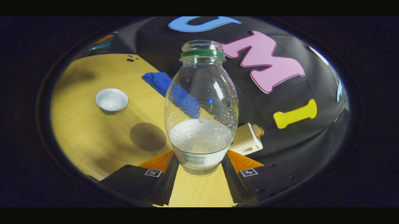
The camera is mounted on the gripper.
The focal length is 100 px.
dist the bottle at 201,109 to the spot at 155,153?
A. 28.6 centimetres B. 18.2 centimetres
B
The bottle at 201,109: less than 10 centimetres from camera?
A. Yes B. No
A
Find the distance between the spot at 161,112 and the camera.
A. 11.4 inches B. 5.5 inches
A
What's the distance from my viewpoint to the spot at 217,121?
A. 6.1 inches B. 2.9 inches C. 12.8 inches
B
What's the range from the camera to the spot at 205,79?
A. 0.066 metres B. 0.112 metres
A
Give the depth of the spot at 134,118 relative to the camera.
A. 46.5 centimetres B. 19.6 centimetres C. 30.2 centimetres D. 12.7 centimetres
B
